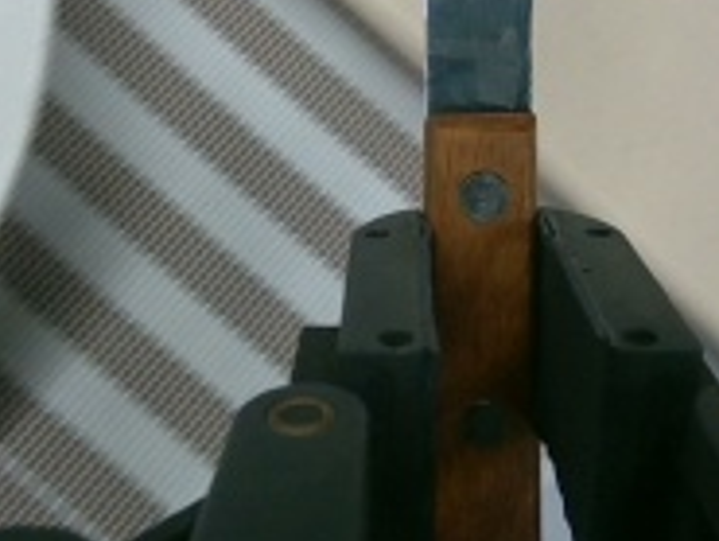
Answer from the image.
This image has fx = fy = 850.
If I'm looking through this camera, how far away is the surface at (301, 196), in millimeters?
180
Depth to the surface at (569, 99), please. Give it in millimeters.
189
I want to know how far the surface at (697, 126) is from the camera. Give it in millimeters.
193
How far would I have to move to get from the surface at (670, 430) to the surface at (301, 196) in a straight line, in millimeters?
119
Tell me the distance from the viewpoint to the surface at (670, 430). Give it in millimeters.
71
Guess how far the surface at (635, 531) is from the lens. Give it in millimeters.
73
